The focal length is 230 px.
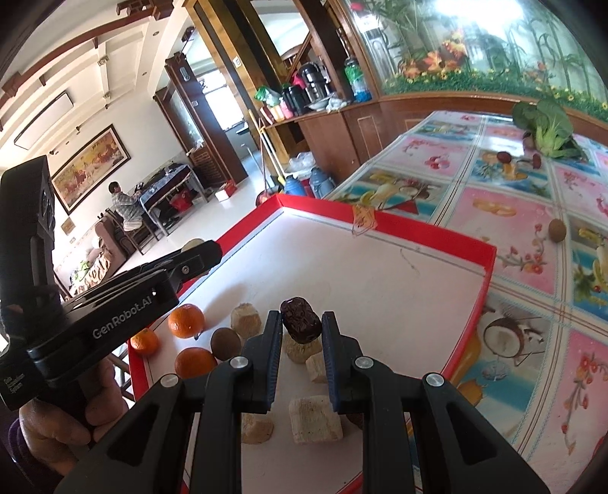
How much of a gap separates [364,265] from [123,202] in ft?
11.757

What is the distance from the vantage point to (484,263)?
129mm

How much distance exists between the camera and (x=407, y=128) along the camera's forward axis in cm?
111.4

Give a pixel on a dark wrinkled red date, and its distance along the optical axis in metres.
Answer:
(301, 319), 0.111 metres

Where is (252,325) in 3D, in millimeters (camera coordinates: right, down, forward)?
(-36, 50, 163)

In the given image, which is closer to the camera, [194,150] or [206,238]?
[206,238]

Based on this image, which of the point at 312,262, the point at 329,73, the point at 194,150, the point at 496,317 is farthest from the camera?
the point at 194,150

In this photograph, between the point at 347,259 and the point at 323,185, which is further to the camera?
the point at 323,185

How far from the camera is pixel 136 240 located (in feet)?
9.982

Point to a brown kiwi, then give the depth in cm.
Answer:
(225, 343), 15.1 cm

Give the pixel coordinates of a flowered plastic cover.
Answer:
[505, 197]

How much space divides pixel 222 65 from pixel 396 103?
1629 millimetres

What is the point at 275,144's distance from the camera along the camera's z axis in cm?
189.4

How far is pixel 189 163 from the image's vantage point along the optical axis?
393.3 cm

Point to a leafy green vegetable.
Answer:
(549, 129)

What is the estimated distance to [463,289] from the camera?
13.4 centimetres

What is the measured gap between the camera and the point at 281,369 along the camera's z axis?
14.4 cm

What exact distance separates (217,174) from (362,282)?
383.9 cm

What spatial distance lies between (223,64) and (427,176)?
2.227 metres

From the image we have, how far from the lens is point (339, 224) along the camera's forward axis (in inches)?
9.26

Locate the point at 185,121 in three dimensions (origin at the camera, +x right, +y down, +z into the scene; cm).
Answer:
(-212.7, -249.4, 339.4)
